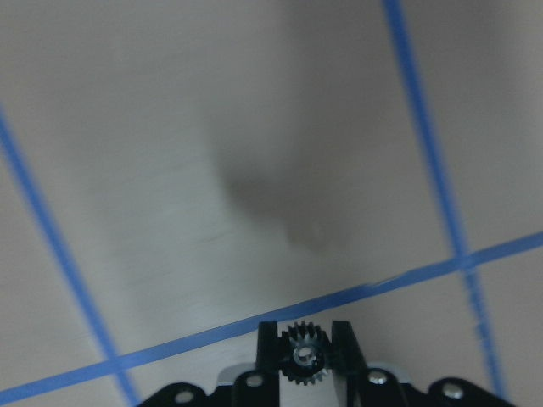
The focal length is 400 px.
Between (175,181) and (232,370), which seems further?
(175,181)

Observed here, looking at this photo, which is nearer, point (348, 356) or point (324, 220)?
point (348, 356)

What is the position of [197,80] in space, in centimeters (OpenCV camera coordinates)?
(-4.7, -7.2, 23.1)

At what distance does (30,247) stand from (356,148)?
0.215 meters

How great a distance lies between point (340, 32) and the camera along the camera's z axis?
0.741 ft

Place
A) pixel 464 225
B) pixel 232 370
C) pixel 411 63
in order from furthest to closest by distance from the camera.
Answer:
pixel 464 225
pixel 411 63
pixel 232 370

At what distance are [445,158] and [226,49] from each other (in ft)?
0.483

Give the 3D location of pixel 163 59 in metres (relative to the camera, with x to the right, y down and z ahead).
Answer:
(-0.066, -0.083, 0.227)

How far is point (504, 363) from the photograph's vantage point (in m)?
0.286

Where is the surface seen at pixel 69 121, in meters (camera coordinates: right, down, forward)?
(-0.124, -0.049, 0.234)

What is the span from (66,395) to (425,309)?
259 millimetres

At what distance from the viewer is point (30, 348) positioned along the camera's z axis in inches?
10.64

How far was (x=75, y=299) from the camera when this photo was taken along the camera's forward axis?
0.860ft

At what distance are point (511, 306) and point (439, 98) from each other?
0.154 meters

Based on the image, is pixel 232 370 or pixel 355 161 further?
pixel 355 161

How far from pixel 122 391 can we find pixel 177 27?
24.6 cm

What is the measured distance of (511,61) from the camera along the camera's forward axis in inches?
9.10

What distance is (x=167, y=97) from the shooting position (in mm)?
233

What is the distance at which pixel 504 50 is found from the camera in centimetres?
22.9

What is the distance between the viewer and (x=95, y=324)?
0.267 meters

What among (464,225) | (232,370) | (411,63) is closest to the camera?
(232,370)

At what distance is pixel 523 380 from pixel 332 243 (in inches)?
7.14

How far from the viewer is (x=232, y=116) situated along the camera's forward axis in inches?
9.31
